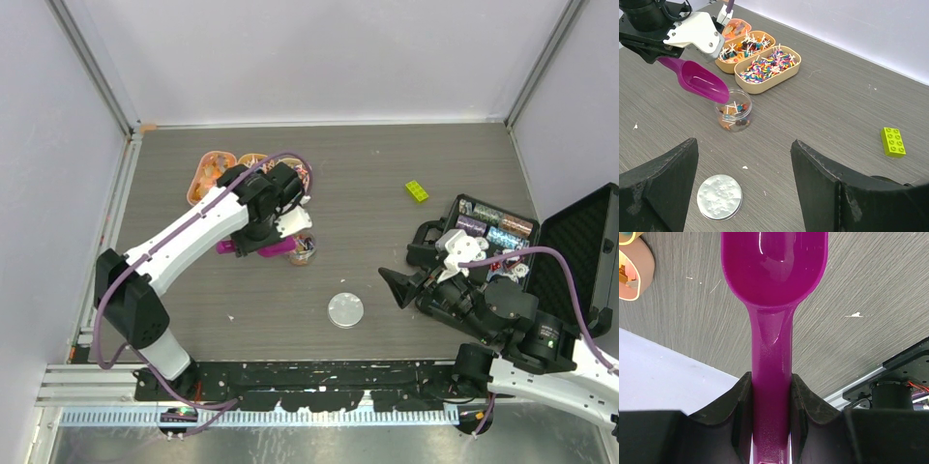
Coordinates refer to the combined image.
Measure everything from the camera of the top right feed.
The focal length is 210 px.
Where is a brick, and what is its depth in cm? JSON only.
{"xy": [893, 141], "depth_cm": 44.1}
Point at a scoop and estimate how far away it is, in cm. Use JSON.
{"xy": [700, 80], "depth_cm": 43.3}
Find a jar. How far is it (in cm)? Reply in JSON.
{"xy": [734, 104], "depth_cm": 49.0}
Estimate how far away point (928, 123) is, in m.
0.496
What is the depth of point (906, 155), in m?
0.447
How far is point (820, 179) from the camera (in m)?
0.090
